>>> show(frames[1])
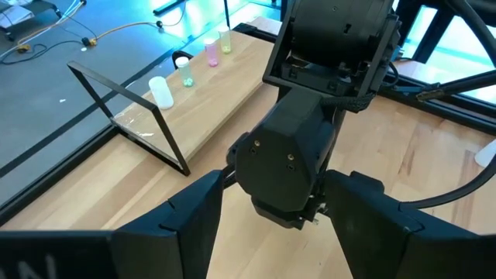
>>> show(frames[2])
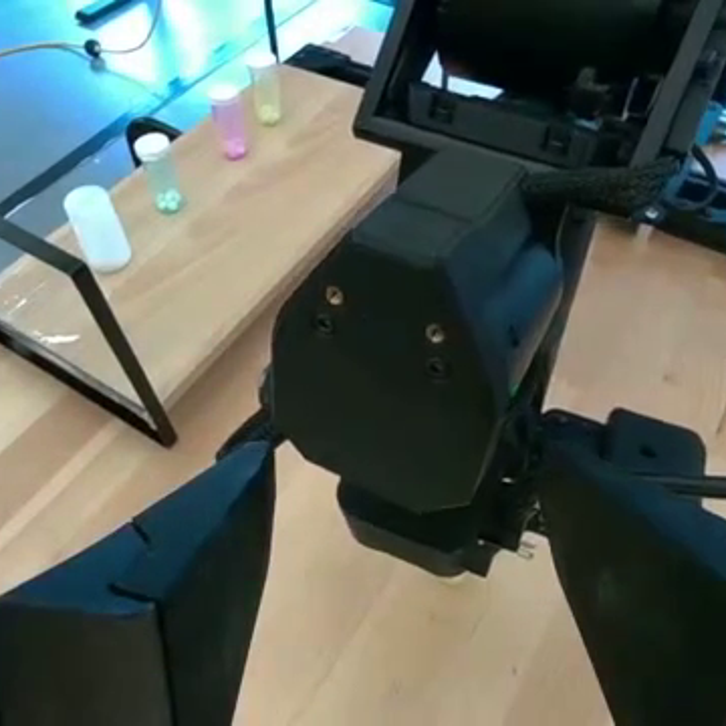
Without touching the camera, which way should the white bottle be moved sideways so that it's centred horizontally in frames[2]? right
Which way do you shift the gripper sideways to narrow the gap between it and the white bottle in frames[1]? left
